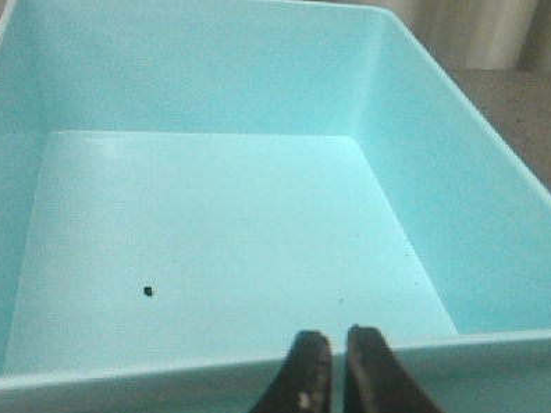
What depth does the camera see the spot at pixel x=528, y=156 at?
54.6 cm
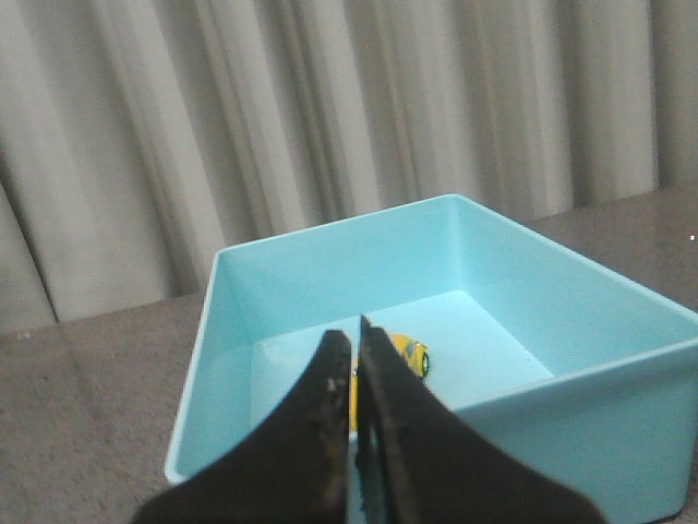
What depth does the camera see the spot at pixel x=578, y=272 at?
32.7 cm
